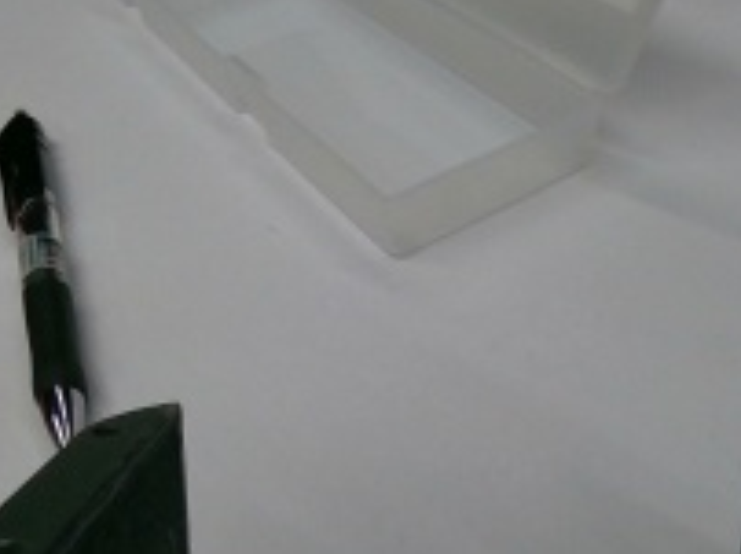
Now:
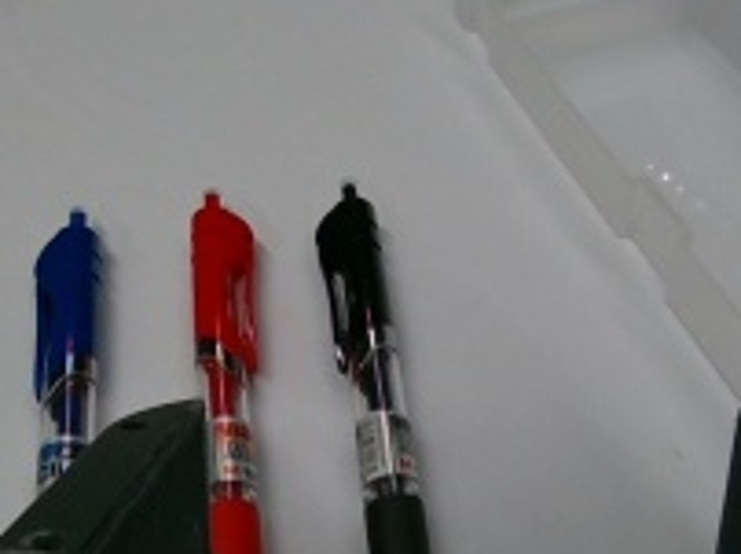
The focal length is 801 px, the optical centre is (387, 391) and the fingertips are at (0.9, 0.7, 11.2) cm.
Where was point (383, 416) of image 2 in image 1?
[35, 237]
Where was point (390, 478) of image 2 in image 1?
[38, 272]
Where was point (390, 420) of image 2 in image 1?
[41, 239]
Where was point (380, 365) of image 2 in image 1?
[38, 212]
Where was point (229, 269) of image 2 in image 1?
out of view
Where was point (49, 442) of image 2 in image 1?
out of view
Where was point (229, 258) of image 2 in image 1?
out of view
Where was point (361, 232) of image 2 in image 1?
[28, 136]
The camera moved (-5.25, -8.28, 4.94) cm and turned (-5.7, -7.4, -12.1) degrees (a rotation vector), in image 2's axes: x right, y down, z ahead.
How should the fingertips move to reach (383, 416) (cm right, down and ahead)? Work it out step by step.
Same point in image 1: (35, 237)
Lens distortion: small
Corrected for the turn = (35, 237) rotated by (5.7, 7.4, 12.1) degrees = (191, 102)
Disparity in y = 102 − 416 = -314 px
Pixels from centre = 102 − 391 = -289 px
Depth = (focal length × move down − pixels from centre × move ahead) / disparity = (801 × (-8.28) − (-289) × 4.94) / (-314) = (-6632.28 − (-1427.66)) / (-314) = -5204.62 / (-314) = 16.6 cm
Right of the camera = (x − centre x) × depth / focal length = (383 − 387) × 16.6 / 801 = -0.1 cm
Down from the camera = (y − centre y) × depth / focal length = (416 − 391) × 16.6 / 801 = 0.5 cm
From the fingertips = (right, down, depth) − fingertips = (-0.1, 0.5, 16.6) − (0.9, 0.7, 11.2) = (-1.0, -0.2, 5.4) cm
Would the fingertips close on that exact spot? no
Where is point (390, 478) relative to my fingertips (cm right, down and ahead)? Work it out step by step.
Same point in image 1: (38, 272)
Lens distortion: small
Corrected for the turn = (38, 272) rotated by (5.7, 7.4, 12.1) degrees = (188, 138)
Disparity in y = 138 − 478 = -340 px
Pixels from centre = 138 − 391 = -253 px
Depth = (focal length × move down − pixels from centre × move ahead) / disparity = (801 × (-8.28) − (-253) × 4.94) / (-340) = (-6632.28 − (-1249.82)) / (-340) = -5382.46 / (-340) = 15.8 cm
Right of the camera = (x − centre x) × depth / focal length = (390 − 387) × 15.8 / 801 = 0.1 cm
Down from the camera = (y − centre y) × depth / focal length = (478 − 391) × 15.8 / 801 = 1.7 cm
From the fingertips = (right, down, depth) − fingertips = (0.1, 1.7, 15.8) − (0.9, 0.7, 11.2) = (-0.8, 1.0, 4.6) cm
Would the fingertips close on that exact spot? no
